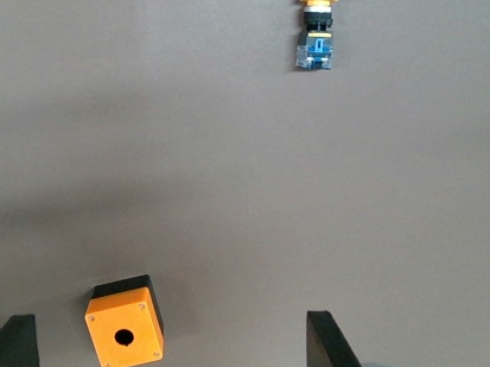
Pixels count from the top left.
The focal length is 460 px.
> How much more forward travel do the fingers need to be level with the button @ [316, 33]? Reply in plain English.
The gripper's remaining advance to be level with the button @ [316, 33] is 0.340 meters.
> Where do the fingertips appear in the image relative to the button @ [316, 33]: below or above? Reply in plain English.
The fingertips appear below the button @ [316, 33] in the image.
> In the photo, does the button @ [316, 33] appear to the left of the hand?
No.
